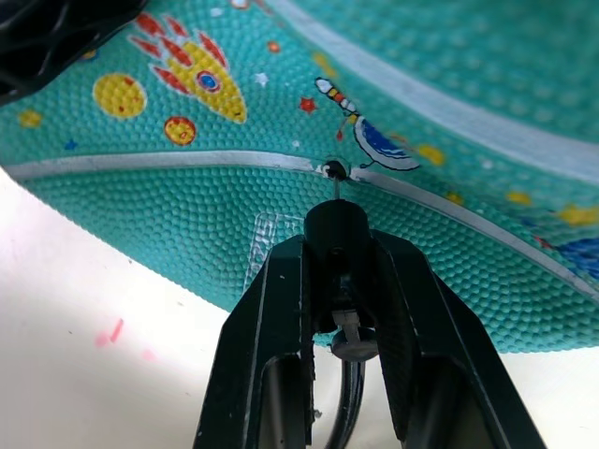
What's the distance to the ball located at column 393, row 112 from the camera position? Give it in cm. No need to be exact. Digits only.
7
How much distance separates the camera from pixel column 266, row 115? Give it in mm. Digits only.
95
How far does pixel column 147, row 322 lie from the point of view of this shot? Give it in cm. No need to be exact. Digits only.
20
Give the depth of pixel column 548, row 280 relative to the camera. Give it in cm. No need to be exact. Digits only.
9
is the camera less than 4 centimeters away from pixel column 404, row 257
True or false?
False
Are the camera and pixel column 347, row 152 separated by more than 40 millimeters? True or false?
True
